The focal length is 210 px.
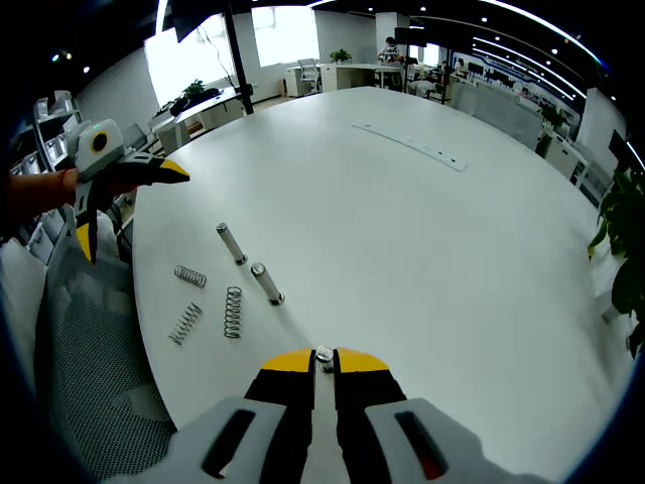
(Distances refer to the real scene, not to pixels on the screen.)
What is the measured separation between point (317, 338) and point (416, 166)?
333mm

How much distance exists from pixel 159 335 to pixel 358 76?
4.368 metres

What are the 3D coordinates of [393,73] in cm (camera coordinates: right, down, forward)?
(122.3, -323.3, 273.2)

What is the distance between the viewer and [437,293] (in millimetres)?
198

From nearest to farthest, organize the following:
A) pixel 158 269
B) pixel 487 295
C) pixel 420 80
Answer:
pixel 487 295, pixel 158 269, pixel 420 80

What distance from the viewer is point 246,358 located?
0.173m

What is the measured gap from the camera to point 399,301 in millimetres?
198

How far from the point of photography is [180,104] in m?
1.329

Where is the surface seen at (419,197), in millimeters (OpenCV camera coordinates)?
(140, -80, 292)

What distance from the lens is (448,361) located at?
0.155 meters

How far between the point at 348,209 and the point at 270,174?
0.167m

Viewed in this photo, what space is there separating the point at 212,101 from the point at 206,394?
108.4 cm

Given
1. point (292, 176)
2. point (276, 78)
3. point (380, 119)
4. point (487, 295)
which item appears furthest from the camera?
point (276, 78)

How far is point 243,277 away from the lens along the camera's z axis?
22.8 centimetres

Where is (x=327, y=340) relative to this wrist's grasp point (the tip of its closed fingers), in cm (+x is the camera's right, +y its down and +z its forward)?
(-0.3, 2.0, 5.6)

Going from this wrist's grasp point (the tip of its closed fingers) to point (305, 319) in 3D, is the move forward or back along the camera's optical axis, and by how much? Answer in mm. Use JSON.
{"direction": "forward", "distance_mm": 70}

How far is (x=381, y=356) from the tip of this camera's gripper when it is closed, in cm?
7.0

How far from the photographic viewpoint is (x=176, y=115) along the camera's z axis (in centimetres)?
137.1

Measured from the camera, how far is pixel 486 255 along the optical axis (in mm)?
220

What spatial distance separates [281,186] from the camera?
0.329 m

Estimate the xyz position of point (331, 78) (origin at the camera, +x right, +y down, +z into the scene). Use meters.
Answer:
(0.082, -3.048, 2.862)

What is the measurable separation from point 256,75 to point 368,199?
5.038 m

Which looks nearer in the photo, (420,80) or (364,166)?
(364,166)

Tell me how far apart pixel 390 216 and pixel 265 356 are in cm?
22.3

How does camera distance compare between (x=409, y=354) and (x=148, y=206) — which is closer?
(x=409, y=354)

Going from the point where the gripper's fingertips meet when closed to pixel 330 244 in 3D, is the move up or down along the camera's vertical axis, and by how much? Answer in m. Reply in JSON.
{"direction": "up", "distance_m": 0.069}

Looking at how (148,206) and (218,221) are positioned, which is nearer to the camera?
(218,221)
